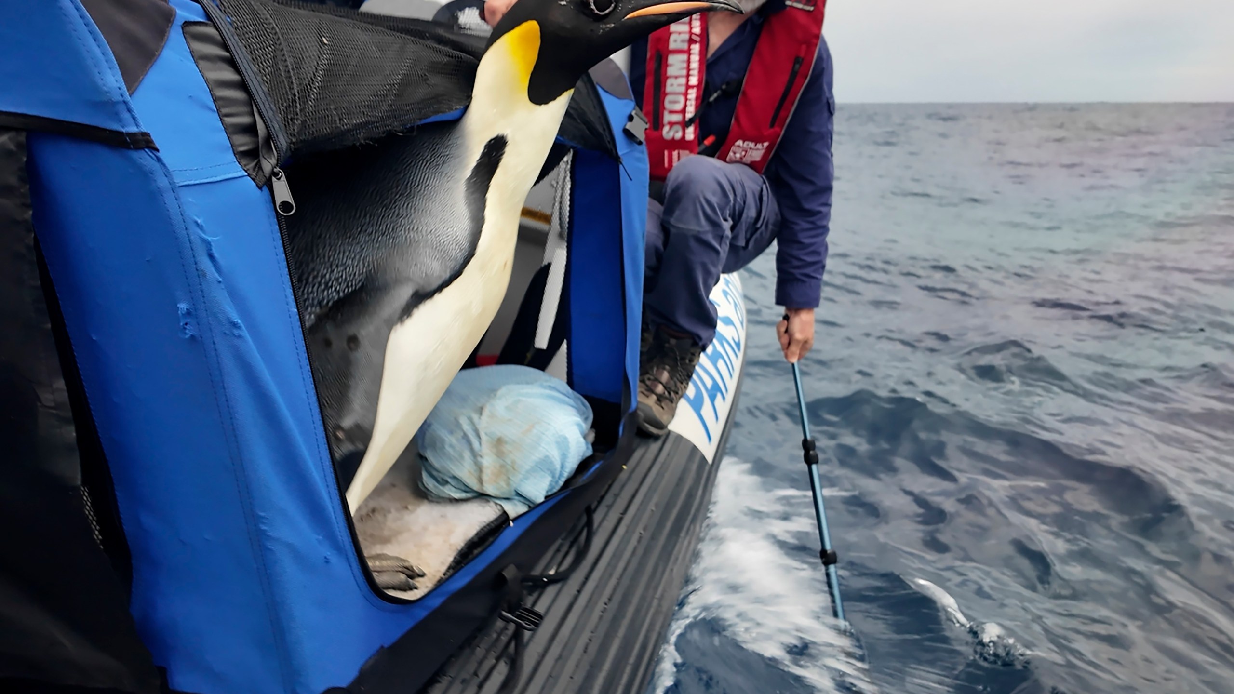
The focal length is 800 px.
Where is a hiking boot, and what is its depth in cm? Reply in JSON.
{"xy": [664, 379], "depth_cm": 165.3}
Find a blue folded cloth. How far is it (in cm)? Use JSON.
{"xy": [503, 437], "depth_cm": 115.6}
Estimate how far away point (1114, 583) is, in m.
1.960
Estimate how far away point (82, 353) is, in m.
0.704
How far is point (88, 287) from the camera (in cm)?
68.3
